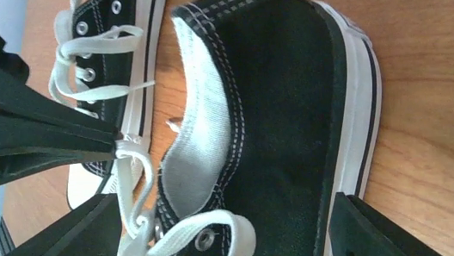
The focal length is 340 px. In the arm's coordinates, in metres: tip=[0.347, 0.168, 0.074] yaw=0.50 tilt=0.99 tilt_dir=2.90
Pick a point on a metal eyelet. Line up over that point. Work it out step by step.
Metal eyelet: pixel (205, 240)
Spot straight below the gripper: (302, 200)
Offset right in the picture ≈ -0.039 m
Offset up in the picture ≈ -0.019 m
Picture right, in the arm's axes = (cos(yaw), sin(yaw)) = (cos(0.50), sin(0.50)) = (0.878, 0.479)
Picture up, in the arm's axes = (-sin(yaw), cos(yaw)) = (-0.479, 0.878)
Move = offset right × picture right + offset up × picture up = -0.039 × (0.878, 0.479) + (-0.019) × (-0.479, 0.878) = (-0.025, -0.035) m
Goal = tip + move = (0.347, 0.168) + (-0.025, -0.035) = (0.322, 0.133) m
Length of the move = √((-0.025)² + (-0.035)²) = 0.043 m
Lined up before moving (within 0.02 m)? 0.043 ≥ 0.02, so no
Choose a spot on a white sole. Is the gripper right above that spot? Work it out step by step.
White sole: pixel (363, 93)
Spot straight below the gripper: (302, 200)
Offset right in the picture ≈ 0.019 m
Offset up in the picture ≈ 0.037 m
Picture right, in the arm's axes = (cos(yaw), sin(yaw)) = (cos(0.50), sin(0.50)) = (0.878, 0.479)
Picture up, in the arm's axes = (-sin(yaw), cos(yaw)) = (-0.479, 0.878)
Move = offset right × picture right + offset up × picture up = 0.019 × (0.878, 0.479) + 0.037 × (-0.479, 0.878) = (-0.001, 0.042) m
Goal = tip + move = (0.347, 0.168) + (-0.001, 0.042) = (0.346, 0.210) m
Length of the move = √((-0.001)² + 0.042²) = 0.042 m
Lined up (within 0.02 m)? 0.042 ≥ 0.02, so no
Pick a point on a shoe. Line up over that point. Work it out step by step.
Shoe: pixel (107, 34)
Spot straight below the gripper: (302, 200)
Offset right in the picture ≈ -0.142 m
Offset up in the picture ≈ 0.092 m
Picture right, in the arm's axes = (cos(yaw), sin(yaw)) = (cos(0.50), sin(0.50)) = (0.878, 0.479)
Picture up, in the arm's axes = (-sin(yaw), cos(yaw)) = (-0.479, 0.878)
Move = offset right × picture right + offset up × picture up = -0.142 × (0.878, 0.479) + 0.092 × (-0.479, 0.878) = (-0.169, 0.013) m
Goal = tip + move = (0.347, 0.168) + (-0.169, 0.013) = (0.178, 0.181) m
Length of the move = √((-0.169)² + 0.013²) = 0.169 m
Lined up before moving (within 0.02 m)? 0.169 ≥ 0.02, so no
